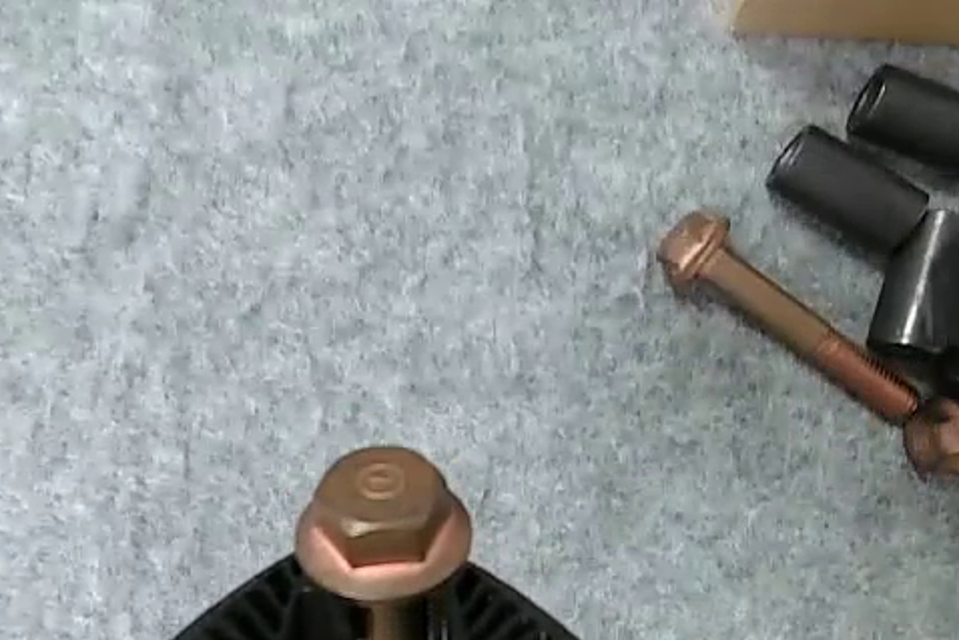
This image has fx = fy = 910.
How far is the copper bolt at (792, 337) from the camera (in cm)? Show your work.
True span ≈ 7.1 cm
Edge pixels: (672, 229), (882, 419)
Apparent span = √((882 - 672)² + (419 - 229)²) = 283 px
Distance from the camera = focal length × true span / apparent span = 910 × 7.1 / 283 = 22.8 cm
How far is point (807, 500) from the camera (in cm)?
22.9
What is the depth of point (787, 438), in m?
0.23
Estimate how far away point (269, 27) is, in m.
0.24
